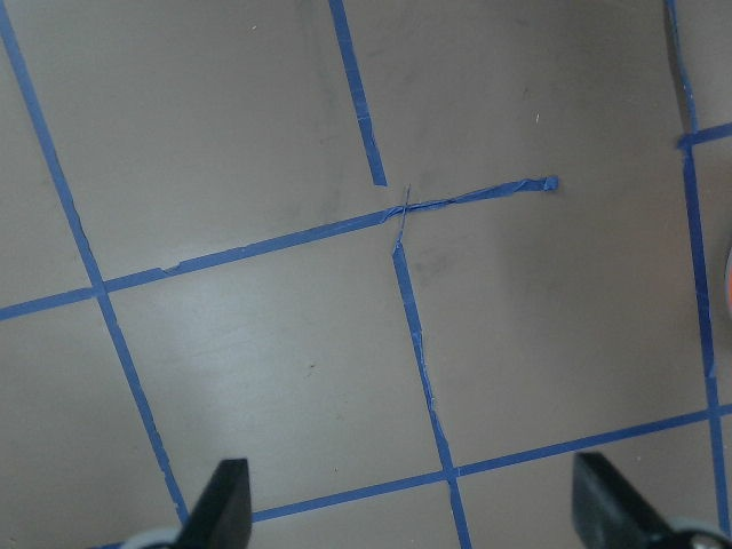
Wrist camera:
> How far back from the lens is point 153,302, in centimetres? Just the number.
43.8
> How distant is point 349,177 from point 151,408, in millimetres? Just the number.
261
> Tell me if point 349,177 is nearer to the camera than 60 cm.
yes
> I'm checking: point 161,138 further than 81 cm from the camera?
no
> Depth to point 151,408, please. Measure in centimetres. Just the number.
45.9
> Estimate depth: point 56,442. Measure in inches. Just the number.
18.3
